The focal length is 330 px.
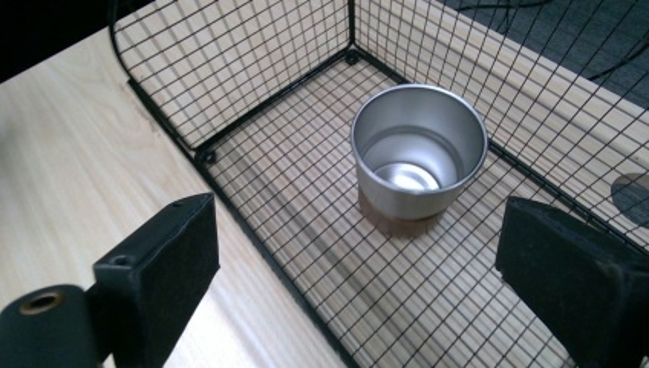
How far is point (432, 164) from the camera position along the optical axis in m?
0.258

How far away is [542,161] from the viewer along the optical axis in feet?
0.904

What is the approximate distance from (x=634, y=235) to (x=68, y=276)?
0.439 m

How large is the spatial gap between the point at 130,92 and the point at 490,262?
39.0cm

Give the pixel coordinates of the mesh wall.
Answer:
(230,69)

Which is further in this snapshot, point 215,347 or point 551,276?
point 215,347

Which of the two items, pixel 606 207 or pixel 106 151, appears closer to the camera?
pixel 606 207

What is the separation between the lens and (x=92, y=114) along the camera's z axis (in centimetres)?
35.5

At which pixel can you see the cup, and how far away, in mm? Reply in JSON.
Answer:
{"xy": [420, 161], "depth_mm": 262}

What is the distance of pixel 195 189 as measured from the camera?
29.9cm

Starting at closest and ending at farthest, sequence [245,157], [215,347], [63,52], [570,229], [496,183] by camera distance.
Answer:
1. [570,229]
2. [215,347]
3. [496,183]
4. [245,157]
5. [63,52]

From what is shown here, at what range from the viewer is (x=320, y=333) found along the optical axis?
0.232 m

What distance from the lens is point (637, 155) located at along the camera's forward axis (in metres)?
0.269

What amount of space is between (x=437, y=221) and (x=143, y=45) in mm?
391

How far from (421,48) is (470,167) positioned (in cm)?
19.5

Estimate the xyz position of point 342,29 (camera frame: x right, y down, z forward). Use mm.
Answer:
(21, -176, 380)

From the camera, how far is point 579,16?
1135 millimetres

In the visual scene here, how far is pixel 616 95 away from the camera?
0.298m

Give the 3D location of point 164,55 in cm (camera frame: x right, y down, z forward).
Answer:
(-18.8, -15.1, 39.0)
